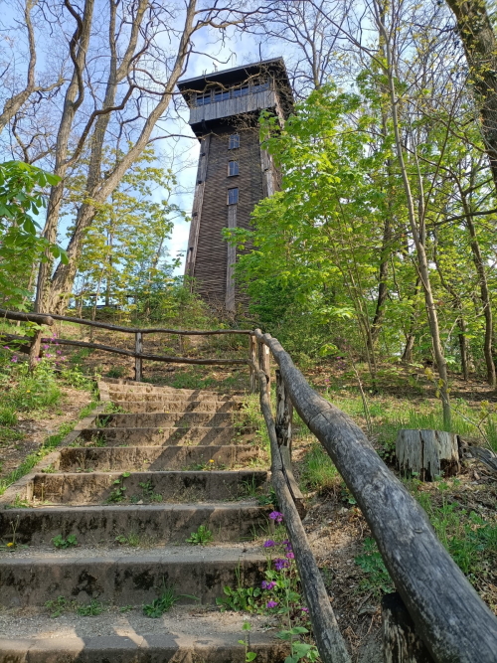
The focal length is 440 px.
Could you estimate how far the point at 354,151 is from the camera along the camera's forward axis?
744 centimetres

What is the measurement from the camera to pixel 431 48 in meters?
4.98

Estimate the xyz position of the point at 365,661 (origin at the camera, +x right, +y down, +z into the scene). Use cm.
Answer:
(39, 112, 148)

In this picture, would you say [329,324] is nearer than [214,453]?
No

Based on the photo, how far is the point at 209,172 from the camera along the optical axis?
19.4 metres

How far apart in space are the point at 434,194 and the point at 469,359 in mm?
6203

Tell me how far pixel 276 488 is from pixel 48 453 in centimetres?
248

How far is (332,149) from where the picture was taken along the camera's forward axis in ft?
23.4

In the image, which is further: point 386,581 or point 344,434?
point 386,581

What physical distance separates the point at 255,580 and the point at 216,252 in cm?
1606

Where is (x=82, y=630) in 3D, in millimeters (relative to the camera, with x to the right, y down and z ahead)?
(-842, 1523, 2234)

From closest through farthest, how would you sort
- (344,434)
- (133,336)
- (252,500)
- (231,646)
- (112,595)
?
(344,434)
(231,646)
(112,595)
(252,500)
(133,336)

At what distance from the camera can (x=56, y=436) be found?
4.52m

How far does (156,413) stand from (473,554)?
12.5 feet

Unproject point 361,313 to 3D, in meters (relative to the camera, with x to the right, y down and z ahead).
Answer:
(1.68, -0.27, 6.55)

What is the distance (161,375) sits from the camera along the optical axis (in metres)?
9.62

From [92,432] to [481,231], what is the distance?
7749 millimetres

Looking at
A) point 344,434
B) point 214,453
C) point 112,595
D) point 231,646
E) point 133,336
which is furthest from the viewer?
point 133,336

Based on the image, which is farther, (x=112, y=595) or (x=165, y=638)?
(x=112, y=595)

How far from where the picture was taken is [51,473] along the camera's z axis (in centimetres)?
372

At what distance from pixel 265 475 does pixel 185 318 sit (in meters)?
8.76

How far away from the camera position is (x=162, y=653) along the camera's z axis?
2.01 meters

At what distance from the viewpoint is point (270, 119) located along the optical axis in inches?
278
